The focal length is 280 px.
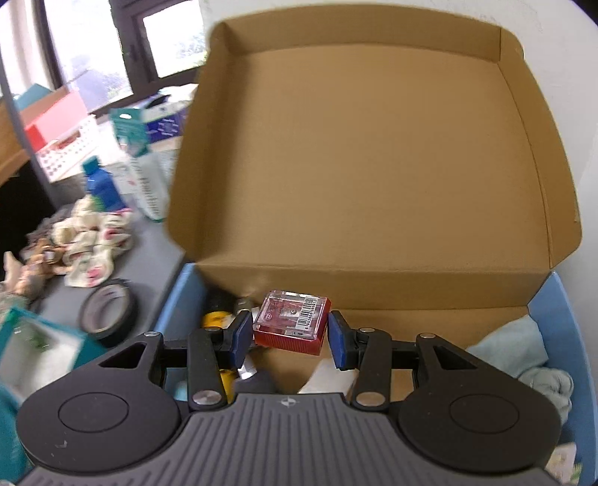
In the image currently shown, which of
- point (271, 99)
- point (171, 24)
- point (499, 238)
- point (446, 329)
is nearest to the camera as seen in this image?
point (499, 238)

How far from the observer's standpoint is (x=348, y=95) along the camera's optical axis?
225 mm

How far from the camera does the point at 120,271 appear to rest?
0.267 metres

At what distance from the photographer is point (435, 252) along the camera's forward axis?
0.191 meters

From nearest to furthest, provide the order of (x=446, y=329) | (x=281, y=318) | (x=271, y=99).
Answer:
(x=281, y=318) → (x=446, y=329) → (x=271, y=99)

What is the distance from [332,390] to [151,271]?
0.207 meters

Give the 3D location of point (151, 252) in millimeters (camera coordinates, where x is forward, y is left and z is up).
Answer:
(284, 154, -2)

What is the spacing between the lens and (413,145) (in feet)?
0.677

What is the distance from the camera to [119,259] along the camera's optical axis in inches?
11.13

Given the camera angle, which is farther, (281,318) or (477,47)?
(477,47)

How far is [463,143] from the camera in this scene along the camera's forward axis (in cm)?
19.8

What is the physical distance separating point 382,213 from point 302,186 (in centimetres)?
6.7

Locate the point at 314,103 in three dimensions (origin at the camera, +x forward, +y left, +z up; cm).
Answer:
(23.0, -2.2, 13.4)

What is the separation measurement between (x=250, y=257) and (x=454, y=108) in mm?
232

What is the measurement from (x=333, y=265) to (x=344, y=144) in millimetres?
102

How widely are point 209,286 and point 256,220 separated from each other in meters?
0.075

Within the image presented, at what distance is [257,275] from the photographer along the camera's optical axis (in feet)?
0.731

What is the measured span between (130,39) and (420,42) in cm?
141.4

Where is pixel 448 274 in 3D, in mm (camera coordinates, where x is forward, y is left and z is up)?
(188, -121, -19)

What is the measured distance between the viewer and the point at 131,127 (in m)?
0.251

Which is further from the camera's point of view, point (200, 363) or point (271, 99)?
point (271, 99)

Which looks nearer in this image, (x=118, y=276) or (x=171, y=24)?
(x=118, y=276)

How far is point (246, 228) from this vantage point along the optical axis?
0.223m
